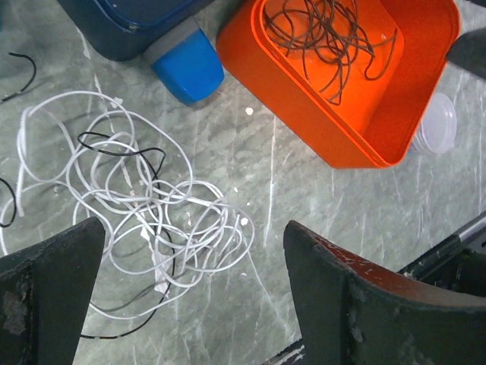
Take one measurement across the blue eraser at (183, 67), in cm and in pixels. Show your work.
True size ≈ 4.4 cm
Endpoints: (163, 82), (212, 47)
Size in the image = √((212 - 163)² + (82 - 47)²) = 60 px
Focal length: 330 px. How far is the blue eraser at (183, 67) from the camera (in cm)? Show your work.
Depth = focal length · true size / size in the image = 330 · 4.4 / 60 = 24.2 cm
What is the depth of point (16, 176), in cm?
20.8
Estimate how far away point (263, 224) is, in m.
0.293
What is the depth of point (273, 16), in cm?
28.6
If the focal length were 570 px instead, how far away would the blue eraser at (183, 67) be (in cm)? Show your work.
Depth = focal length · true size / size in the image = 570 · 4.4 / 60 = 41.8 cm
